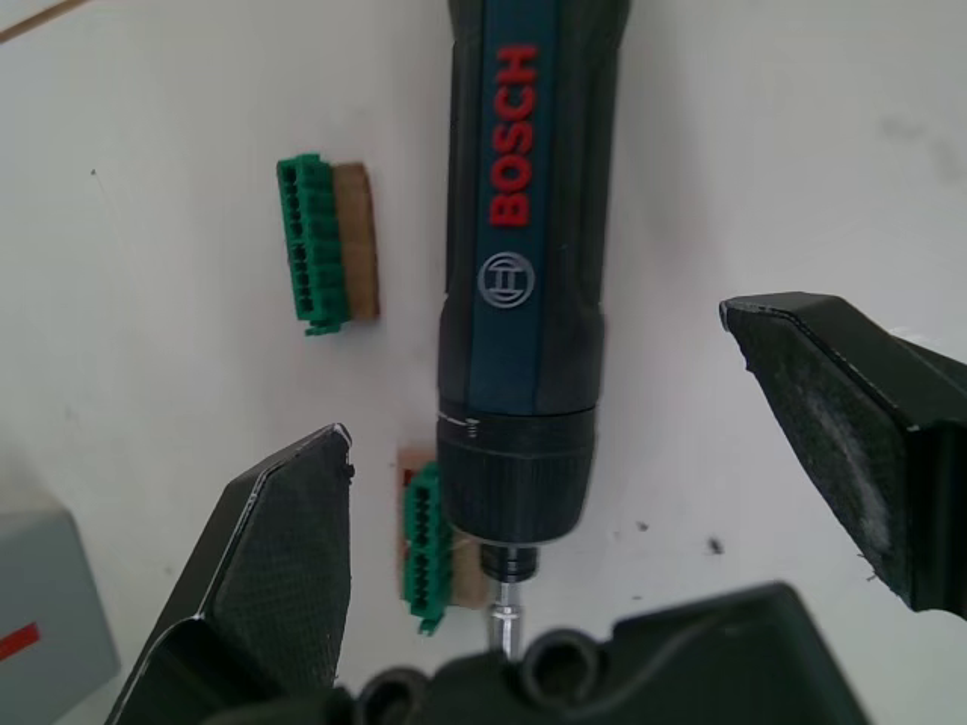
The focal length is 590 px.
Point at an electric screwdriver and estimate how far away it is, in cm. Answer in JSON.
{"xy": [535, 61], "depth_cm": 10.8}
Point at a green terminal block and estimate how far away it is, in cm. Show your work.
Location: (310, 219)
Edge pixels: (302, 156), (326, 333)
Size in pixels = √((326 - 302)² + (333 - 156)²) = 179 px
Actual size ≈ 4.2 cm
Depth = focal length · actual size / size in pixels = 590 · 4.2 / 179 = 13.8 cm
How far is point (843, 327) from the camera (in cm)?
7.6
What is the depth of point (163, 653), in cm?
6.1
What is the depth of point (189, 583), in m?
0.067
